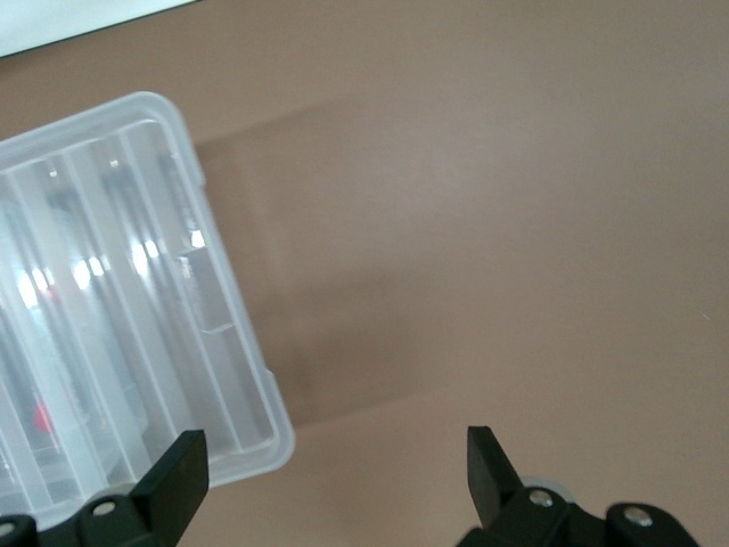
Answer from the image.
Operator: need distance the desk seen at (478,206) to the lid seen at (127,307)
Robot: 46.4 cm
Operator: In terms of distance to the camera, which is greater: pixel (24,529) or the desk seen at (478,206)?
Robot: the desk seen at (478,206)
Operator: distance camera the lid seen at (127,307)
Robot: 53.5 cm
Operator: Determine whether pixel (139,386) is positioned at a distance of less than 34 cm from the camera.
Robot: no
